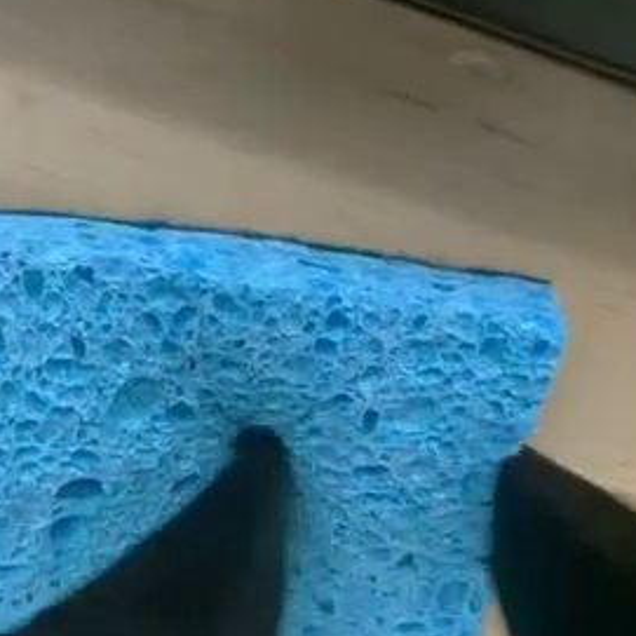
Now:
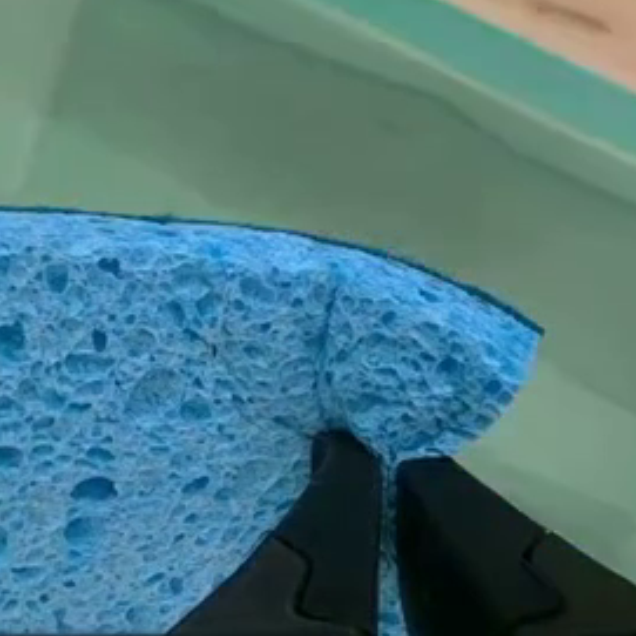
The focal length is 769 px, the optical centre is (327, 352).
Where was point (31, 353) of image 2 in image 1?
moved
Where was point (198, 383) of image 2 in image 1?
moved
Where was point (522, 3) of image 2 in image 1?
out of view
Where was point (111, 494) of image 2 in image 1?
moved
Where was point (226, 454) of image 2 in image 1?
moved
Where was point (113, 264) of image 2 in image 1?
moved
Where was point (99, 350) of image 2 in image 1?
moved
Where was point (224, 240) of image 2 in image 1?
moved
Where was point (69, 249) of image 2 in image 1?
moved
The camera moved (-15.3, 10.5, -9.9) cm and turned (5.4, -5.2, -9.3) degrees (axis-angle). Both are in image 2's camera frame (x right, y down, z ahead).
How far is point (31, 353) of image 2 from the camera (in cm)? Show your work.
In image 1: it moved, so can't triangulate
Depth by eye: about 11.3 cm
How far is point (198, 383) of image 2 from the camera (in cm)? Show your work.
In image 1: it moved, so can't triangulate
Depth by eye: about 11.5 cm
